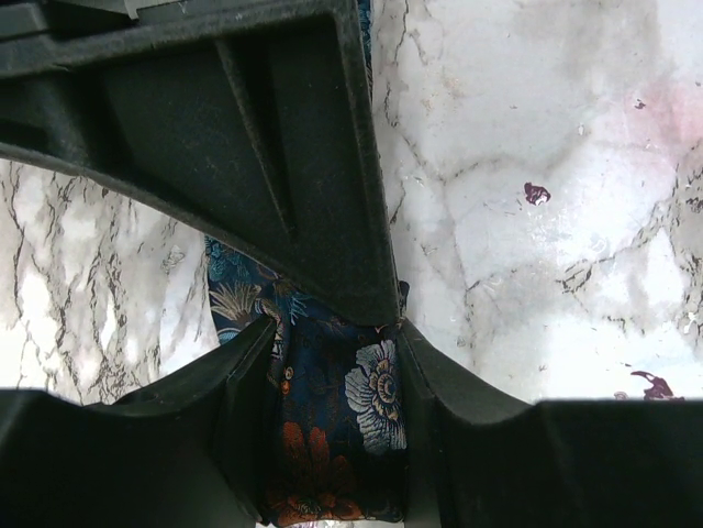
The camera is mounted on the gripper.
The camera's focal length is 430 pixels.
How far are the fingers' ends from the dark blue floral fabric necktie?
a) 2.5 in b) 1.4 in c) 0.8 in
b) 1.4 in
